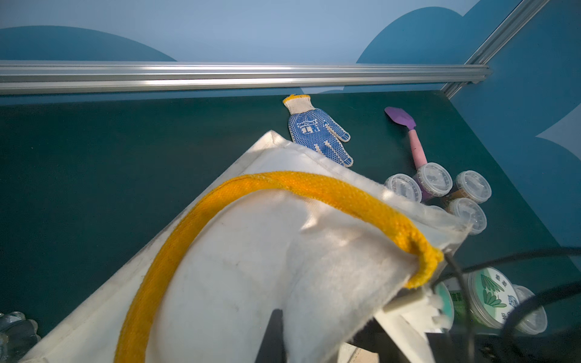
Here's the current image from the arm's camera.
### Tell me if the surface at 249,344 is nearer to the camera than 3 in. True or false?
false

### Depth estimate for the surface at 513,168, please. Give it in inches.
24.7 in from the camera.

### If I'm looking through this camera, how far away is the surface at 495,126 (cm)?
Roughly 65.2 cm from the viewpoint.

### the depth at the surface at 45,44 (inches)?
The surface at 45,44 sits about 12.1 in away.

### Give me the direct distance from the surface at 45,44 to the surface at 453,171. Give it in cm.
That's roughly 83.0 cm.

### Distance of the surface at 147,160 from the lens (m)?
Its depth is about 0.356 m.

